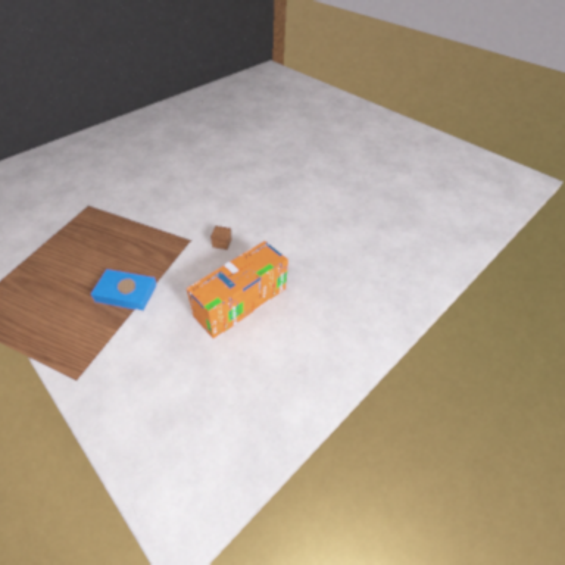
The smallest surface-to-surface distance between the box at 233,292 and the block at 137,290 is 9 cm.
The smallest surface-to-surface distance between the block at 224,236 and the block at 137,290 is 14 cm.
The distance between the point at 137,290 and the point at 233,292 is 20 cm.
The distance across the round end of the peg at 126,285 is 3 cm.
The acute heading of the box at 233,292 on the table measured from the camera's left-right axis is 43°.
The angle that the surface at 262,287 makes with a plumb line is 0°.
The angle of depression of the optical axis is 50°.
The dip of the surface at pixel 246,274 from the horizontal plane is 1°.
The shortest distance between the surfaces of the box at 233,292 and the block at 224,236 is 9 cm.
